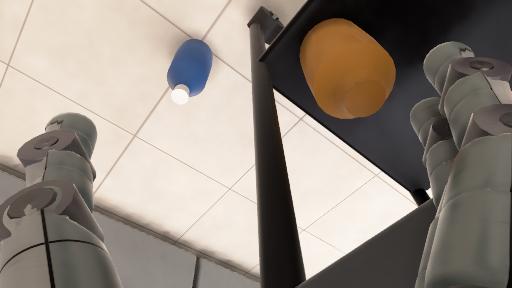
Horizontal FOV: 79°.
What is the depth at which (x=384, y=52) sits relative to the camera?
42.7 centimetres

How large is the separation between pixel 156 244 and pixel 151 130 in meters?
0.49

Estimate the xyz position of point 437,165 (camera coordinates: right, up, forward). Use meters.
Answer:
(0.059, -0.007, 0.100)

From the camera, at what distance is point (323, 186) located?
4.161ft

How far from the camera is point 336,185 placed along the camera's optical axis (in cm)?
126.7

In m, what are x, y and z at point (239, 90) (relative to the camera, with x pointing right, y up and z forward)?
(-0.054, 0.175, 1.013)

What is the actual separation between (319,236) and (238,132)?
68.8 centimetres

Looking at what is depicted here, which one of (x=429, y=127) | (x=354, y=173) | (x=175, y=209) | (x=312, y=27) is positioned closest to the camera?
(x=429, y=127)

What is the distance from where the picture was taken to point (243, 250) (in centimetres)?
149.2

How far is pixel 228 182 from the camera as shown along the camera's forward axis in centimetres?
124.0

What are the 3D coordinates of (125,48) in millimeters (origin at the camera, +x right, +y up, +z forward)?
(-390, 286, 924)

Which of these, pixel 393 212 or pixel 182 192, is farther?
pixel 393 212

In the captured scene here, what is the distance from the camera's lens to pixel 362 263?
0.417 feet

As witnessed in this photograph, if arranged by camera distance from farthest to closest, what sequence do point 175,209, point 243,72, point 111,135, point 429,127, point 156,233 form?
point 156,233 > point 175,209 > point 111,135 > point 243,72 > point 429,127

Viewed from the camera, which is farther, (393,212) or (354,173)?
(393,212)

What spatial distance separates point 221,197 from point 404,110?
2.753ft

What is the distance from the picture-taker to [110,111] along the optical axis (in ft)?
3.42

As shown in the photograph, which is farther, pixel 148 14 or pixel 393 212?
pixel 393 212

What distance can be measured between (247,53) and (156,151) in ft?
1.64

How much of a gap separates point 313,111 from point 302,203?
0.76m

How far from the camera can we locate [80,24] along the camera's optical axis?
882 millimetres

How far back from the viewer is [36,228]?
0.07 meters

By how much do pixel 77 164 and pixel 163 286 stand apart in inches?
48.27
